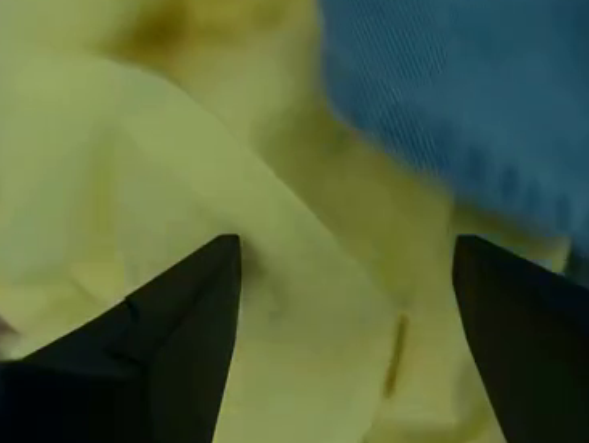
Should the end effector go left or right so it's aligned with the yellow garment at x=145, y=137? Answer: left
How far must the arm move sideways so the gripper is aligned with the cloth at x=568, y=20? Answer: 5.0 centimeters to the right
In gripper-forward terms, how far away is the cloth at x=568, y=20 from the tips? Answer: 2.5 centimeters
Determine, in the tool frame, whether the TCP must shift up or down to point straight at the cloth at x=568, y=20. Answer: up
